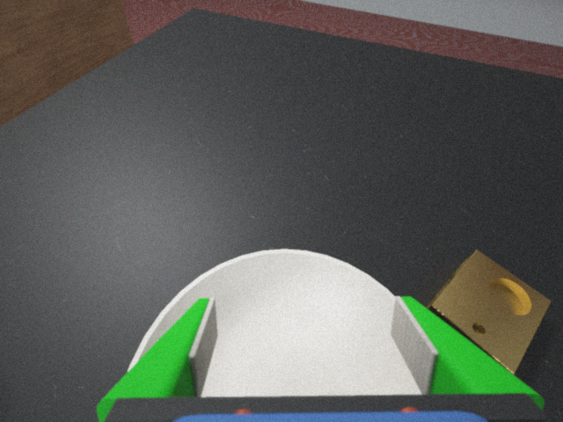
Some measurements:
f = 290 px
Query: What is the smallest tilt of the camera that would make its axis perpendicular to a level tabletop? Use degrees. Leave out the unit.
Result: 40
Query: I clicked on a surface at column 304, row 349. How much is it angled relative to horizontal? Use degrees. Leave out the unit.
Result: 0
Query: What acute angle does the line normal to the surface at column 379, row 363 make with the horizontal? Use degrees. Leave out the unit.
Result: 53
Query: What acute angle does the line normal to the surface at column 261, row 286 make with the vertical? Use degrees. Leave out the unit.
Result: 45
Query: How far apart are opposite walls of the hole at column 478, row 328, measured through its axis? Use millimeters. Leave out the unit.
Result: 9
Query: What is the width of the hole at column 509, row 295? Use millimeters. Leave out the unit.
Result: 30
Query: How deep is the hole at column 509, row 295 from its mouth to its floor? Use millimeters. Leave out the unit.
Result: 9
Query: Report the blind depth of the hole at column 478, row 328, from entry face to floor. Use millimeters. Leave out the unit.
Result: 7
